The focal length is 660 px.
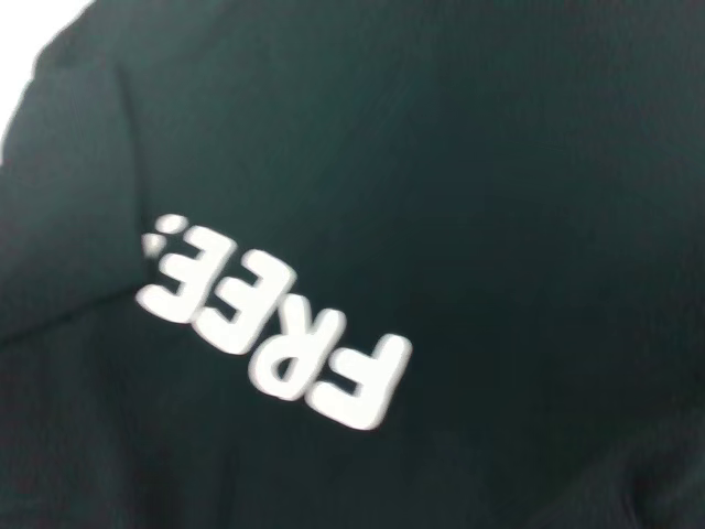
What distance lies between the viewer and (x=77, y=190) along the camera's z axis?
0.418 metres

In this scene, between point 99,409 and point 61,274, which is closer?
point 99,409

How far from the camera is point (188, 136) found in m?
0.412

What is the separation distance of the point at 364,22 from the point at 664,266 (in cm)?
23.1

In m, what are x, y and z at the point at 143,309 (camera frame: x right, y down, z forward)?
(-0.117, 0.023, 0.363)

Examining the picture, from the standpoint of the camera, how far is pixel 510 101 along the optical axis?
1.156 feet

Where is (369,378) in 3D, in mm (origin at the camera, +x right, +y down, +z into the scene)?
(5, 52, 306)

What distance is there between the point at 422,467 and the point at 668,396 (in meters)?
0.102

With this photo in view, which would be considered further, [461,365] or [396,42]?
[396,42]

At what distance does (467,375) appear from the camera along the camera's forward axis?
294 millimetres

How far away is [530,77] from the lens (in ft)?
1.166

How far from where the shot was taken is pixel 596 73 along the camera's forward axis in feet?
1.128

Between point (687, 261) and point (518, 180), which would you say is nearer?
point (687, 261)

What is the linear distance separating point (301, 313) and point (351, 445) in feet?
0.236

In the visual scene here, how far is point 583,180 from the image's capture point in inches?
12.58

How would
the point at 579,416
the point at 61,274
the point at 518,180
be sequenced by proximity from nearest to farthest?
the point at 579,416 < the point at 518,180 < the point at 61,274

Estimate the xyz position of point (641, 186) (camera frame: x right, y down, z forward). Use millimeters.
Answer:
(130, -36, 309)

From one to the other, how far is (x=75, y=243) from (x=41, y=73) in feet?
0.530

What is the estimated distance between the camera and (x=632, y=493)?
25.5 cm

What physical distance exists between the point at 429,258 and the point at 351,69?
5.45 inches

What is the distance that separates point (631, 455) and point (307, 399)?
13.9 cm

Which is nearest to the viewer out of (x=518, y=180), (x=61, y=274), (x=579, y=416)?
(x=579, y=416)

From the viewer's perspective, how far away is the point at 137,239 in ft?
1.266
